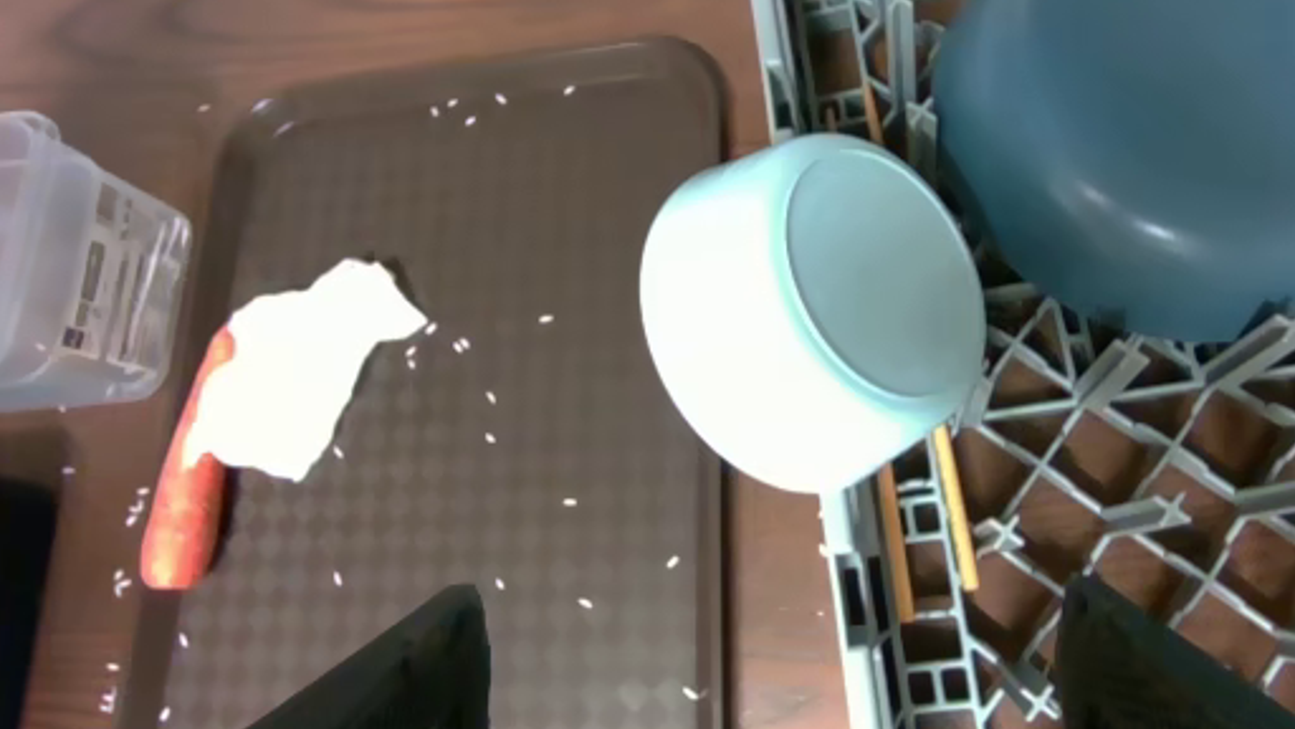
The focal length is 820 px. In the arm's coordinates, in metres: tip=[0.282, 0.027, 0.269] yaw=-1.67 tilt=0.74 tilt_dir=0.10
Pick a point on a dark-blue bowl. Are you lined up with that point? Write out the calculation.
Dark-blue bowl: at (1207, 102)
Where the gripper would land, going straight down: (878, 616)
Error right in the picture ≈ 0.120 m
Error up in the picture ≈ 0.170 m
Picture right, in the arm's axes = (cos(yaw), sin(yaw)) = (cos(-1.67), sin(-1.67)) = (-0.099, -0.995)
Picture up, in the arm's axes = (-sin(yaw), cos(yaw)) = (0.995, -0.099)
Move = error right * picture right + error up * picture up = 0.120 * (-0.099, -0.995) + 0.170 * (0.995, -0.099) = (0.157, -0.136) m
Goal = tip + move = (0.282, 0.027) + (0.157, -0.136) = (0.439, -0.109) m
Length of the move = sqrt(0.157^2 + (-0.136)^2) = 0.208 m
Lined up (within 0.02 m)? 0.208 >= 0.02, so no
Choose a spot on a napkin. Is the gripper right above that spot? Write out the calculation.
Napkin: at (299, 365)
Where the gripper would land, going straight down: (878, 616)
Error right in the picture ≈ -0.304 m
Error up in the picture ≈ 0.120 m
Picture right, in the arm's axes = (cos(yaw), sin(yaw)) = (cos(-1.67), sin(-1.67)) = (-0.099, -0.995)
Picture up, in the arm's axes = (-sin(yaw), cos(yaw)) = (0.995, -0.099)
Move = error right * picture right + error up * picture up = -0.304 * (-0.099, -0.995) + 0.120 * (0.995, -0.099) = (0.149, 0.291) m
Goal = tip + move = (0.282, 0.027) + (0.149, 0.291) = (0.431, 0.318) m
Length of the move = sqrt(0.149^2 + 0.291^2) = 0.327 m
Lined up (within 0.02 m)? 0.327 >= 0.02, so no
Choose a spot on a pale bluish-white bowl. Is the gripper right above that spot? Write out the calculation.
Pale bluish-white bowl: at (818, 312)
Where the gripper would land, going straight down: (878, 616)
Error right in the picture ≈ -0.009 m
Error up in the picture ≈ 0.081 m
Picture right, in the arm's axes = (cos(yaw), sin(yaw)) = (cos(-1.67), sin(-1.67)) = (-0.099, -0.995)
Picture up, in the arm's axes = (-sin(yaw), cos(yaw)) = (0.995, -0.099)
Move = error right * picture right + error up * picture up = -0.009 * (-0.099, -0.995) + 0.081 * (0.995, -0.099) = (0.081, 0.001) m
Goal = tip + move = (0.282, 0.027) + (0.081, 0.001) = (0.363, 0.028) m
Length of the move = sqrt(0.081^2 + 0.001^2) = 0.081 m
Lined up (within 0.02 m)? 0.081 >= 0.02, so no
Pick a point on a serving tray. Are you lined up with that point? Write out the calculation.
Serving tray: at (552, 403)
Where the gripper would land, going straight down: (878, 616)
Error right in the picture ≈ -0.160 m
Error up in the picture ≈ 0.097 m
Picture right, in the arm's axes = (cos(yaw), sin(yaw)) = (cos(-1.67), sin(-1.67)) = (-0.099, -0.995)
Picture up, in the arm's axes = (-sin(yaw), cos(yaw)) = (0.995, -0.099)
Move = error right * picture right + error up * picture up = -0.160 * (-0.099, -0.995) + 0.097 * (0.995, -0.099) = (0.112, 0.150) m
Goal = tip + move = (0.282, 0.027) + (0.112, 0.150) = (0.394, 0.177) m
Length of the move = sqrt(0.112^2 + 0.150^2) = 0.187 m
Lined up (within 0.02 m)? 0.187 >= 0.02, so no
